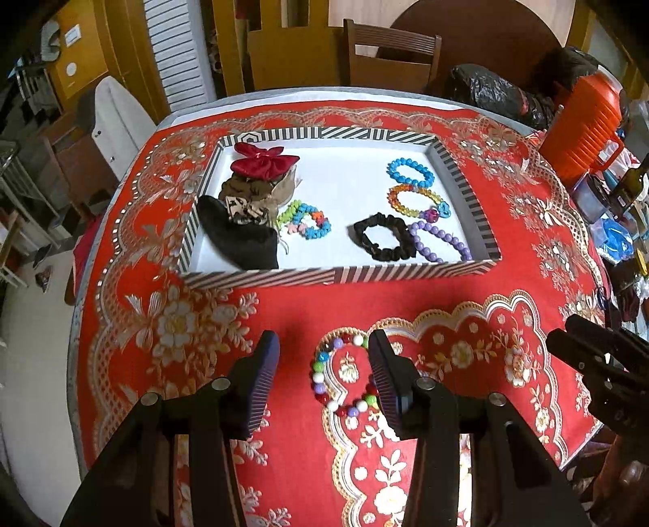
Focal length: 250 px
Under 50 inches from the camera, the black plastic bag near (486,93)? yes
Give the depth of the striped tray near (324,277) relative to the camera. Roughly 8.5 inches from the viewpoint.
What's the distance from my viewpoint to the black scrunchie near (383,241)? The depth is 10.2 inches.
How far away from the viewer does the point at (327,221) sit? The camera is 10.2 inches from the point at (327,221).
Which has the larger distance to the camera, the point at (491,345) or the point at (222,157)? Farther: the point at (222,157)
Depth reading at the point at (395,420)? The depth is 2.7 inches.
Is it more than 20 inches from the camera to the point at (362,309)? no
